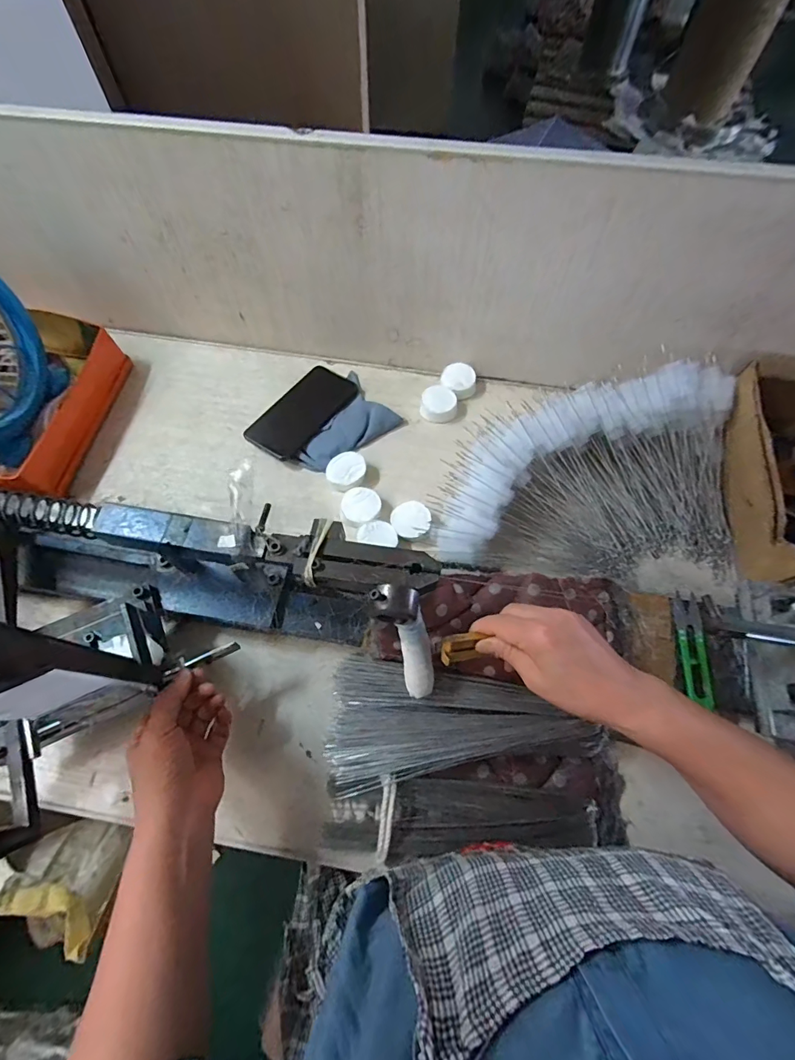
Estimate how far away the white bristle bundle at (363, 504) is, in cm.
52.4
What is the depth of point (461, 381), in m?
0.600
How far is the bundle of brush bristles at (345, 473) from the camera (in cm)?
54.5
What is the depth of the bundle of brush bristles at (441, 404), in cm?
59.5
